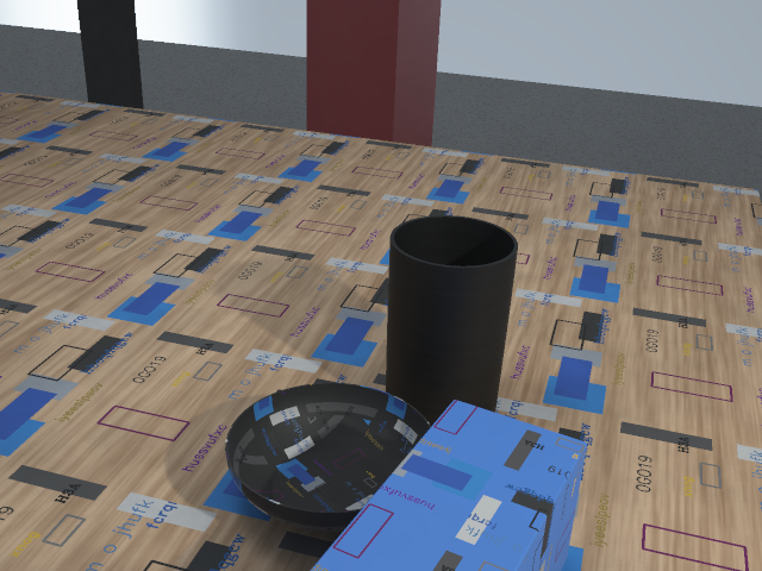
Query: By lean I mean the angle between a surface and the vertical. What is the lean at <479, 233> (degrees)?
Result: 0°
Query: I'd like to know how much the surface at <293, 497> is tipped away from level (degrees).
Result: 0°
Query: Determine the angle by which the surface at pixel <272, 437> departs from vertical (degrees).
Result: 44°
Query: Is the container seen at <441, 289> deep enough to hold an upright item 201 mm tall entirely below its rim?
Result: No
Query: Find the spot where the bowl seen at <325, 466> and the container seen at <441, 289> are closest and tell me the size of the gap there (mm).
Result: 23 mm
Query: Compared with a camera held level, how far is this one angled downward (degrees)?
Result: 27°
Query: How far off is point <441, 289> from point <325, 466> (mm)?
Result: 130 mm
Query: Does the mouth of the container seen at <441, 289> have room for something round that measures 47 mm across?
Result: Yes
